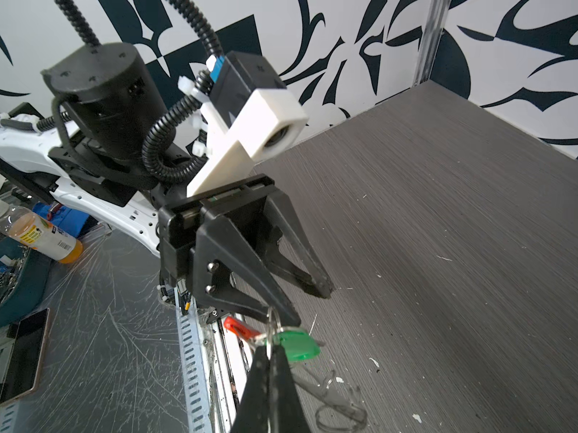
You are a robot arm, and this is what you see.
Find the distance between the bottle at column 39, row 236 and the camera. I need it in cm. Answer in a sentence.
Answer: In this image, the depth of the bottle at column 39, row 236 is roughly 51.3 cm.
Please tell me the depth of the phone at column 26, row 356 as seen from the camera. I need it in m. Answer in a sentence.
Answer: The distance from the camera to the phone at column 26, row 356 is 0.463 m.
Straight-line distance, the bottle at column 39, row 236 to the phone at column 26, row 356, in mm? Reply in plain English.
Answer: Straight-line distance, the bottle at column 39, row 236 to the phone at column 26, row 356: 241 mm.
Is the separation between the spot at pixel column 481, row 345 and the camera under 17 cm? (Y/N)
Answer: N
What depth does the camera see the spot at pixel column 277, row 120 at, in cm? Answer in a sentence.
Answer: The estimated depth of the spot at pixel column 277, row 120 from the camera is 11.4 cm.
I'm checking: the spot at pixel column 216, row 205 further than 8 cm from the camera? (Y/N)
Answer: Y
